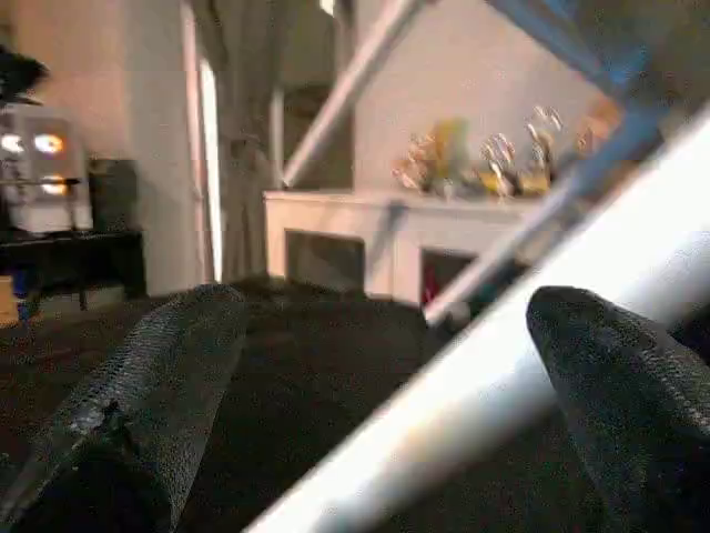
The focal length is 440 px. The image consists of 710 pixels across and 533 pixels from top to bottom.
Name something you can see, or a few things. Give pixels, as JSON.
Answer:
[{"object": "slanting leg", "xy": [488, 379]}]

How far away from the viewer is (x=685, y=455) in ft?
0.192
